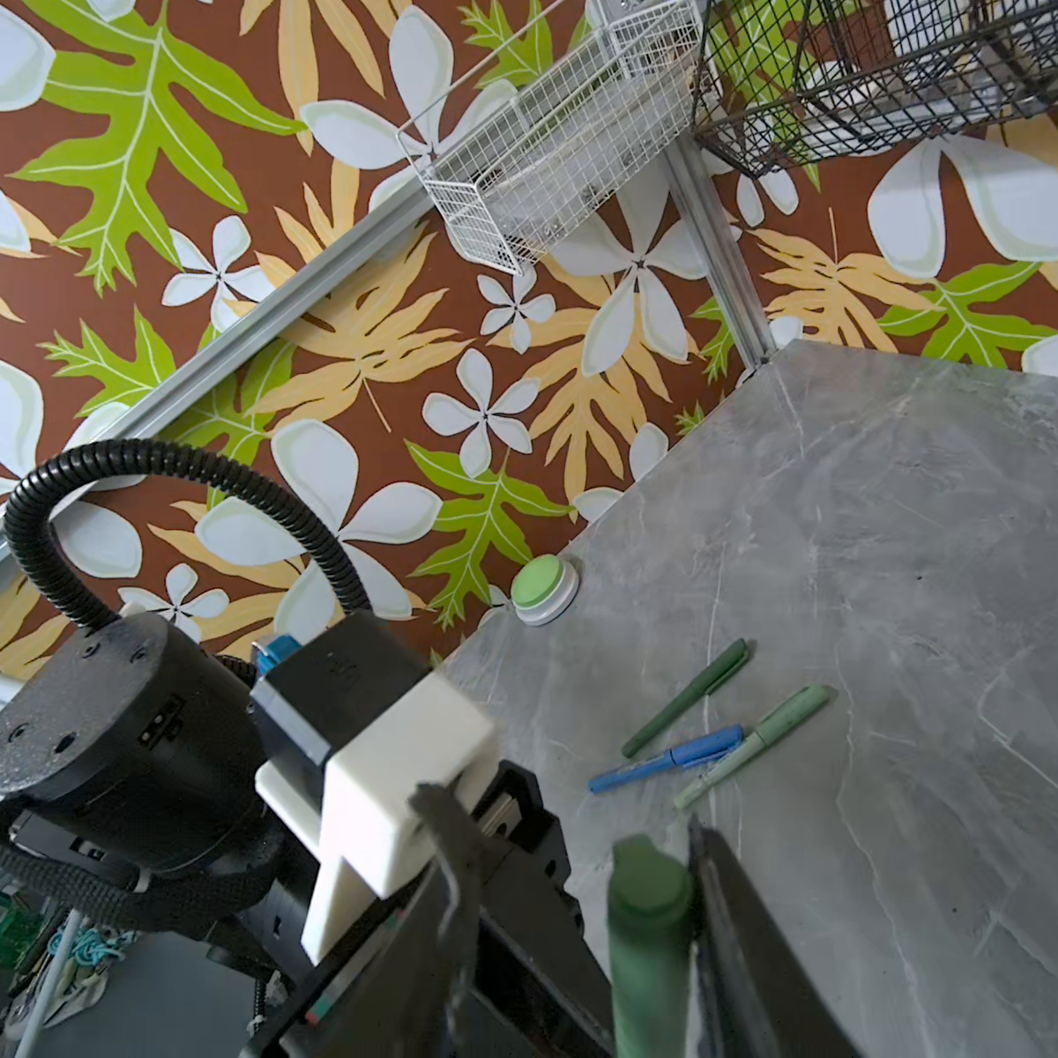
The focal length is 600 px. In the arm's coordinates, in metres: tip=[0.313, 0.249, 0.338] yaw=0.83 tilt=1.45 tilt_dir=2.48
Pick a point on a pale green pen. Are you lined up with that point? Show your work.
Pale green pen: at (758, 741)
Going straight down, the gripper lands: below the image
Offset right in the image ≈ -0.024 m
Offset up in the image ≈ 0.228 m
Image right, in the arm's axes = (cos(yaw), sin(yaw)) = (cos(0.83), sin(0.83)) = (0.675, 0.738)
Image up, in the arm's axes = (-sin(yaw), cos(yaw)) = (-0.738, 0.675)
Move = offset right × image right + offset up × image up = -0.024 × (0.675, 0.738) + 0.228 × (-0.738, 0.675) = (-0.184, 0.136) m
Goal = tip + move = (0.313, 0.249) + (-0.184, 0.136) = (0.129, 0.385) m
Length of the move = √((-0.184)² + 0.136²) = 0.229 m
Lined up (within 0.02 m)? 0.229 ≥ 0.02, so no
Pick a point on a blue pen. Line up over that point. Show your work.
Blue pen: at (667, 759)
Going straight down, the gripper lands: below the image
Offset right in the image ≈ -0.098 m
Offset up in the image ≈ 0.242 m
Image right, in the arm's axes = (cos(yaw), sin(yaw)) = (cos(0.83), sin(0.83)) = (0.675, 0.738)
Image up, in the arm's axes = (-sin(yaw), cos(yaw)) = (-0.738, 0.675)
Move = offset right × image right + offset up × image up = -0.098 × (0.675, 0.738) + 0.242 × (-0.738, 0.675) = (-0.245, 0.091) m
Goal = tip + move = (0.313, 0.249) + (-0.245, 0.091) = (0.068, 0.340) m
Length of the move = √((-0.245)² + 0.091²) = 0.261 m
Lined up before the move (within 0.02 m)? 0.261 ≥ 0.02, so no
